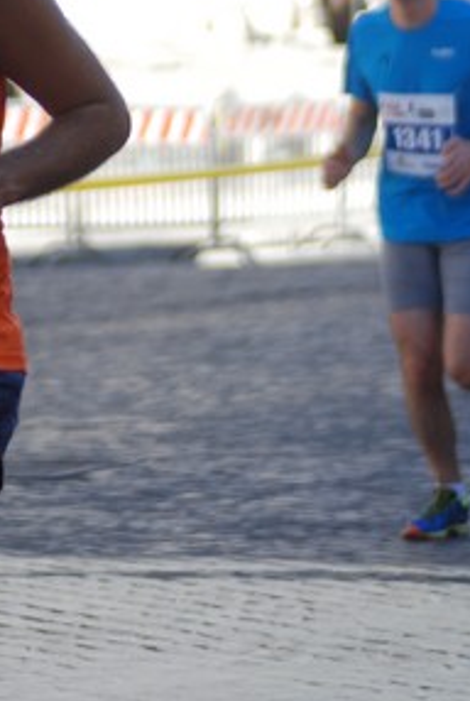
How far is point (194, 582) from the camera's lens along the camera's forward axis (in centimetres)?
2003

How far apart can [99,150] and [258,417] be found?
742 inches

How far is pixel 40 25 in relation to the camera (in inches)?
394

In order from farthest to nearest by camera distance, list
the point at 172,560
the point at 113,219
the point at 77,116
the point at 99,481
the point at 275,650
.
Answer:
the point at 113,219 > the point at 99,481 > the point at 172,560 > the point at 275,650 > the point at 77,116

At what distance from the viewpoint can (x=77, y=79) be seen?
10.2 m

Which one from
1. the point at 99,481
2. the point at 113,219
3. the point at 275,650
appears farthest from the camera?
the point at 113,219

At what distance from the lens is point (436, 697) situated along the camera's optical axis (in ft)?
53.0

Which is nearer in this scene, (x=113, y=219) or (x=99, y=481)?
(x=99, y=481)

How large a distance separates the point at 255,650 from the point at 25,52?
7.68 meters

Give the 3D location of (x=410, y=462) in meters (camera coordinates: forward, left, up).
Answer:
(25.73, -0.62, -0.40)

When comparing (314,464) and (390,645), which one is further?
(314,464)

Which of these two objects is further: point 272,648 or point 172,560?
point 172,560

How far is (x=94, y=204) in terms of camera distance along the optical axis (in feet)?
178

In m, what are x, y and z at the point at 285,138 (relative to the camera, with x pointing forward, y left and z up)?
(59.60, -0.41, 1.74)

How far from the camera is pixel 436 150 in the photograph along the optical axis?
22054 millimetres

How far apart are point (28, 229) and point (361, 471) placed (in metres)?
28.3

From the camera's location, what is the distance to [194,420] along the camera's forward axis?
29.2 m

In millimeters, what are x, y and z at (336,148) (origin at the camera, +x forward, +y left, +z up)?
(22410, -314, 624)

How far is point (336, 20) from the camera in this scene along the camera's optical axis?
74199mm

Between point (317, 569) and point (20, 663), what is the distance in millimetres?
3207

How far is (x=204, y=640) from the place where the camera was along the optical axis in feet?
58.9

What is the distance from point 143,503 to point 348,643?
601 centimetres

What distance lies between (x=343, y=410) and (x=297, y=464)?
3840 mm
